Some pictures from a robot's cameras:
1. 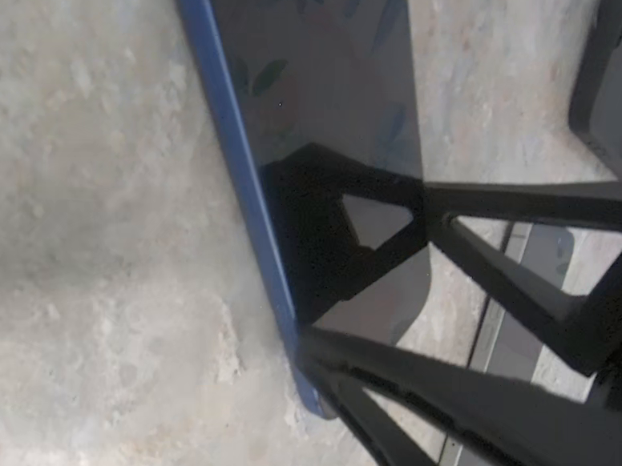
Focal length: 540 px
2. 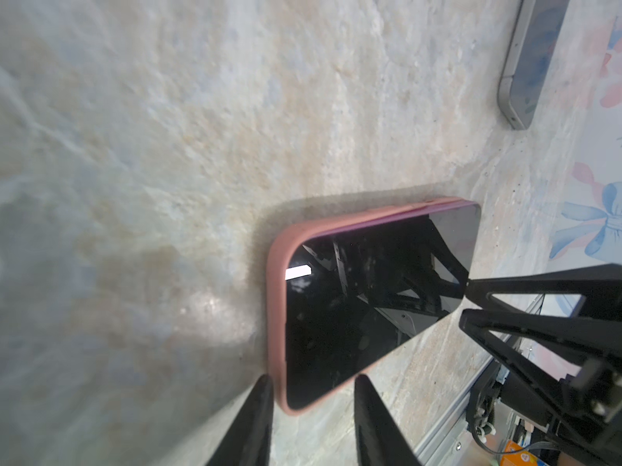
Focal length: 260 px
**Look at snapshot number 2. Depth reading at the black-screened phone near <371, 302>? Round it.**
11 centimeters.

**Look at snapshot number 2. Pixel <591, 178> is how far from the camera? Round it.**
50 centimeters.

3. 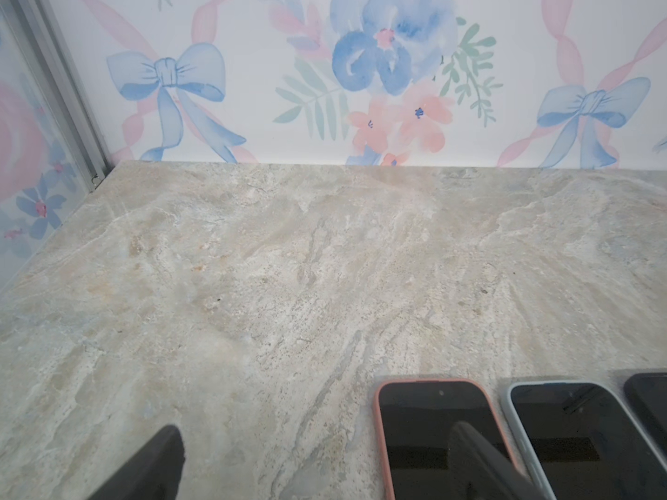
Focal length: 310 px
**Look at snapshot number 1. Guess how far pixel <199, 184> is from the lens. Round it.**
13 centimeters.

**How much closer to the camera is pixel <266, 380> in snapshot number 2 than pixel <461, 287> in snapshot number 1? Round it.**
17 centimeters.

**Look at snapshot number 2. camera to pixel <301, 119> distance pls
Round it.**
9 centimeters.

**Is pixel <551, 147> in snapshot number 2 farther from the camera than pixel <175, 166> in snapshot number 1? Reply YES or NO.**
YES.

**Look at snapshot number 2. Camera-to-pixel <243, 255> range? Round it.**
9 centimeters.

